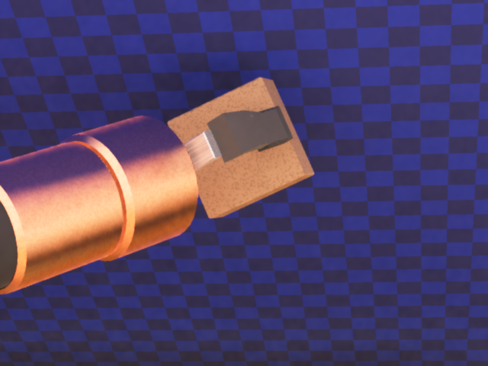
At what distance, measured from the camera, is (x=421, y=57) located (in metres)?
0.845

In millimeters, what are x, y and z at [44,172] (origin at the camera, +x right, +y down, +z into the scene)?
(-102, -5, 720)

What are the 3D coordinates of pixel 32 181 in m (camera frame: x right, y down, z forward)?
(-0.107, -0.001, 0.712)

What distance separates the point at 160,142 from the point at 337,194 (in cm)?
23.3

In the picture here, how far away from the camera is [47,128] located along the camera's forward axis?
923 millimetres

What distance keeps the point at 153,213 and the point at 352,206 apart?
0.257m

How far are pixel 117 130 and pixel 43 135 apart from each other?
17.8 cm

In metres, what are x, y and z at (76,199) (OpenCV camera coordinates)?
(-0.085, 0.008, 0.722)

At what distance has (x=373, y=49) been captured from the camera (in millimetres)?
841

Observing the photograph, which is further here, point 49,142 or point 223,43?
point 49,142

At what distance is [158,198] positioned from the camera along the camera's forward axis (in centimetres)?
75.4

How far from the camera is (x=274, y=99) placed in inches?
32.74

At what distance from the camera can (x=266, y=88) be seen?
2.706 ft

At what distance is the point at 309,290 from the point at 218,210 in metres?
0.263

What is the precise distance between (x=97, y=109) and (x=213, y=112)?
0.342 feet

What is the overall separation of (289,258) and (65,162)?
13.40 inches

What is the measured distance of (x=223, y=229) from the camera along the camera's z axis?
1013mm

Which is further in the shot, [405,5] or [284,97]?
[284,97]

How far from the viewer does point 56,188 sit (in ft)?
2.351

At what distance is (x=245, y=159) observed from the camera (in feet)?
2.719
